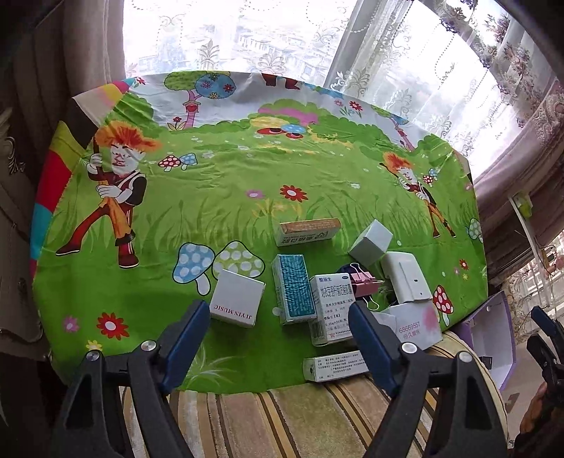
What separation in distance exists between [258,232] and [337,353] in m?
0.171

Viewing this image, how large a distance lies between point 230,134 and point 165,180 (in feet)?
0.531

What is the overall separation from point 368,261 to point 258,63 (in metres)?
0.545

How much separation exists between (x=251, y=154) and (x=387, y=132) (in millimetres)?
446

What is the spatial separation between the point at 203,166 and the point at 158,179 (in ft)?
0.235

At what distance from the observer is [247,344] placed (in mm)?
198

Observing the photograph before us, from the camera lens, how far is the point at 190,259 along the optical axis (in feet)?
0.753

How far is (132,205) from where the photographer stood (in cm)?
24.4

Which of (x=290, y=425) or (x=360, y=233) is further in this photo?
(x=360, y=233)

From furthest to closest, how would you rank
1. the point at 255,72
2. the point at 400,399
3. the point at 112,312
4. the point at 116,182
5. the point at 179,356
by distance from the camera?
the point at 255,72 > the point at 116,182 > the point at 112,312 > the point at 179,356 > the point at 400,399

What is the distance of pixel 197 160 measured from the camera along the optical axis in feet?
1.018

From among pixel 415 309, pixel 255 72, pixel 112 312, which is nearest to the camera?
pixel 112 312

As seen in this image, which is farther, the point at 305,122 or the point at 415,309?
the point at 305,122

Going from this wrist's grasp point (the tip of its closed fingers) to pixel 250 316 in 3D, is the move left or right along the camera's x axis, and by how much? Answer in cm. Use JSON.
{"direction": "left", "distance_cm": 2.3}

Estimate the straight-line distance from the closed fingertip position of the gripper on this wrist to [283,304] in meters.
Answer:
0.075

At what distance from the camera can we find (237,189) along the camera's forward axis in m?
0.295

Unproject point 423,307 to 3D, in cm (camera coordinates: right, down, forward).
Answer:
(18.7, 8.2, 22.4)

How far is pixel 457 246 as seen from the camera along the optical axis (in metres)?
0.366

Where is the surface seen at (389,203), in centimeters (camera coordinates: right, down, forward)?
(20.8, -7.5, 36.3)

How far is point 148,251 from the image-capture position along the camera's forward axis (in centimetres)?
22.0

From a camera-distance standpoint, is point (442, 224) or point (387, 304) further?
point (442, 224)

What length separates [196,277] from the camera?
0.219m

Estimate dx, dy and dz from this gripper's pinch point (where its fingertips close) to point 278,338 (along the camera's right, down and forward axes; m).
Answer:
(0.001, 0.062, 0.078)

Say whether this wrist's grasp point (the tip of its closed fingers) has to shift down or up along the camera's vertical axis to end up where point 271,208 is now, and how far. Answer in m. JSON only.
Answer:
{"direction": "up", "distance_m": 0.082}

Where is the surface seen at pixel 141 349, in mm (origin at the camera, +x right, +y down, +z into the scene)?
(-54, 42, 66)

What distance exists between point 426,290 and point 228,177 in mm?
321

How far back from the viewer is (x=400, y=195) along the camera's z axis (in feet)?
1.276
